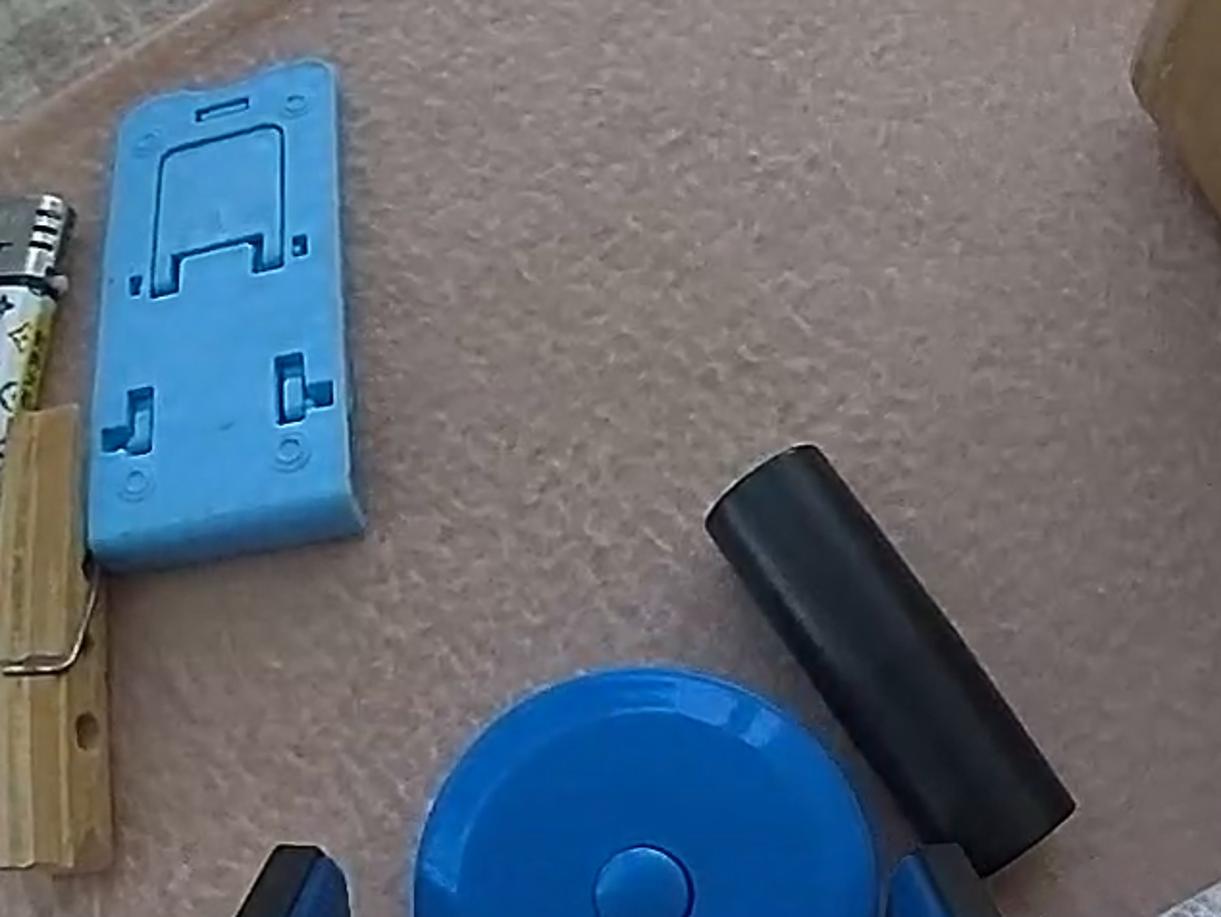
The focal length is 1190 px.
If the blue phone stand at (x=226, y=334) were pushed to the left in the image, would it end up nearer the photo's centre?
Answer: no
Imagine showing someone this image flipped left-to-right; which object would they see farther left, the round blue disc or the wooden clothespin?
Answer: the round blue disc
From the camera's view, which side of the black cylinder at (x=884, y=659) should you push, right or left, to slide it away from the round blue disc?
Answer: left
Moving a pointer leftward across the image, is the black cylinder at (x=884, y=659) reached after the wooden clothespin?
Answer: no
